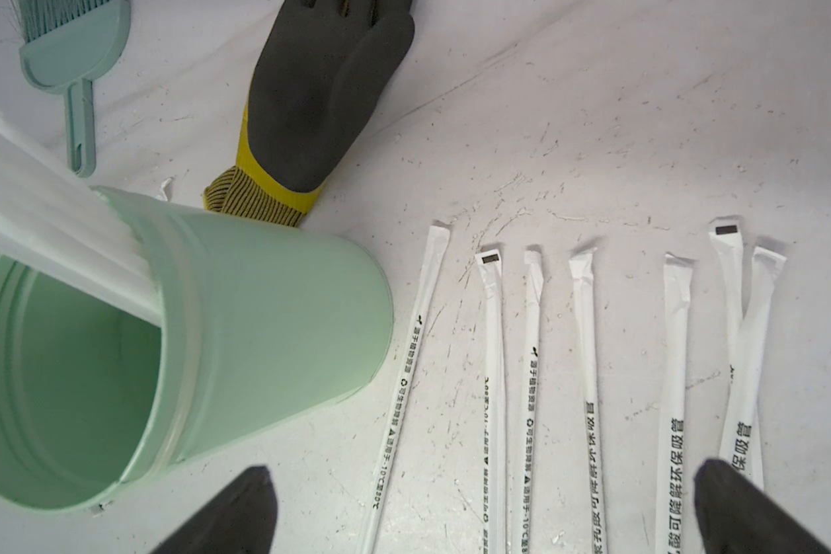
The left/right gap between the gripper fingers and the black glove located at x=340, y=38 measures 3.8in left.
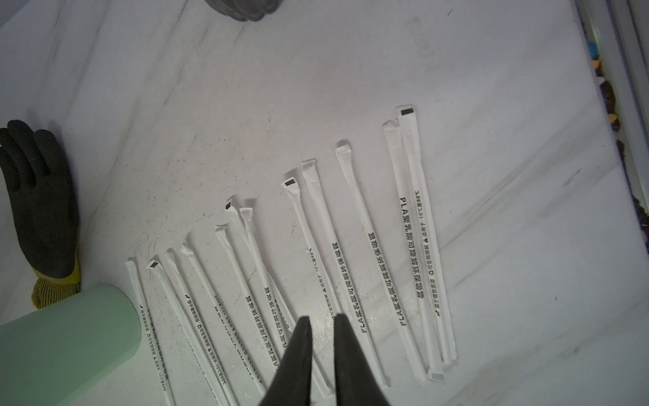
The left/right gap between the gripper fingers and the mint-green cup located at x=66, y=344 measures 10.4in left.
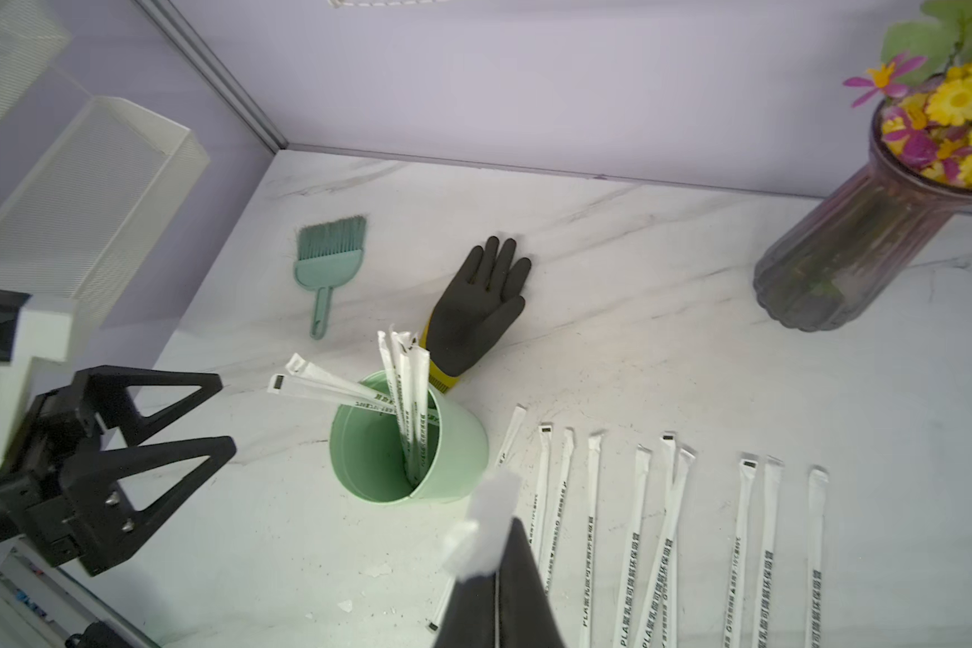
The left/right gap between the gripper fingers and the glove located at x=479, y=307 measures 0.9in left.
